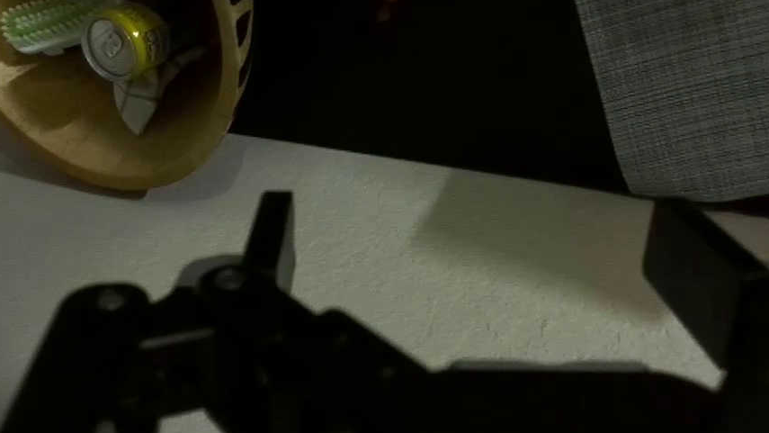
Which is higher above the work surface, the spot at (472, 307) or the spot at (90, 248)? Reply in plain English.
It's the spot at (90, 248).

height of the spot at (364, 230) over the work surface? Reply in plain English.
It's 120 mm up.

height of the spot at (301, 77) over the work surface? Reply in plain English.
Its height is 0 mm.

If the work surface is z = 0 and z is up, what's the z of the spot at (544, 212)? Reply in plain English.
It's 52 mm up.

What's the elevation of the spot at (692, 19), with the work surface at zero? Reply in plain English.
It's 0 mm up.

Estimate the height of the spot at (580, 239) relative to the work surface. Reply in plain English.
Its height is 83 mm.

